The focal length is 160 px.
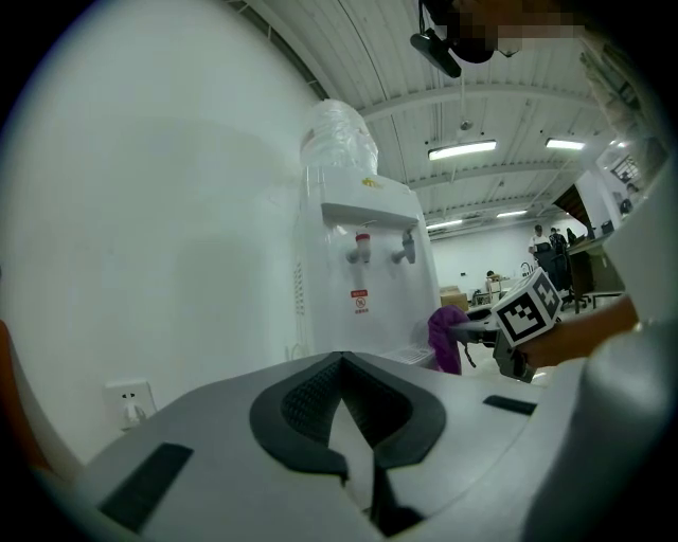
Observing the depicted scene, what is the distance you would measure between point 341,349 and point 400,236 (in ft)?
0.949

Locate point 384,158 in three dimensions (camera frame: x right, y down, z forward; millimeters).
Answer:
(819, -2133, 2533)

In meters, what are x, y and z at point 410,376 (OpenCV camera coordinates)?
(0.037, 0.055, 0.072)

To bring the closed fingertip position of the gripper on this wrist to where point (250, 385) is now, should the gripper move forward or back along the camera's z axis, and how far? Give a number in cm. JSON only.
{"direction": "back", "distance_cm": 4.7}

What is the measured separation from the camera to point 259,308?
427 mm

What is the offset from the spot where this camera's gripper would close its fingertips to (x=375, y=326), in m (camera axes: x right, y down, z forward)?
(0.061, 0.050, 0.186)

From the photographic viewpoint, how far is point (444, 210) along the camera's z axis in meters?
4.370

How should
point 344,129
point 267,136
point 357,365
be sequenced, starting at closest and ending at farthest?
point 357,365, point 344,129, point 267,136

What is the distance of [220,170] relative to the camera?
14.08 inches

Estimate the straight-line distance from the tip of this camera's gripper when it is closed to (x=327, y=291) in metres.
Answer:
0.143

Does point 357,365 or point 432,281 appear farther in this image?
point 432,281

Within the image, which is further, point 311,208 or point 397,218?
point 397,218

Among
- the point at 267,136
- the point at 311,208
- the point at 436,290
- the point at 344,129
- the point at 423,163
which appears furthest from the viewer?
the point at 423,163

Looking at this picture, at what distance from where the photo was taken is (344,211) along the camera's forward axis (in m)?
0.299

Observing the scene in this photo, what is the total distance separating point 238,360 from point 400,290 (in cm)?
43.2

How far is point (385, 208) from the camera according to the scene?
323mm

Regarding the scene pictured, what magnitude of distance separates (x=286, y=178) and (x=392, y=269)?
0.608m

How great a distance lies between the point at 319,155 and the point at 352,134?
0.422ft

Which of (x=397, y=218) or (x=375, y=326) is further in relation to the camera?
(x=397, y=218)

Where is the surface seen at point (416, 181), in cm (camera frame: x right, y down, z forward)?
(176.7, -210.6, 316.8)

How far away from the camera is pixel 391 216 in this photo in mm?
336

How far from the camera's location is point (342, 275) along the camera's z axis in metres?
0.293

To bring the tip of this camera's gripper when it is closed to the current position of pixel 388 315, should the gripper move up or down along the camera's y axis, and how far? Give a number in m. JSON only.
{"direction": "down", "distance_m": 0.034}

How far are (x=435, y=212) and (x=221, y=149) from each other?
5649mm

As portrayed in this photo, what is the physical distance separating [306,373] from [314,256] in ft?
0.630

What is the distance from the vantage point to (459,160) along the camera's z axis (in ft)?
7.895

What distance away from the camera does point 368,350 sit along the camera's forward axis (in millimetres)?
280
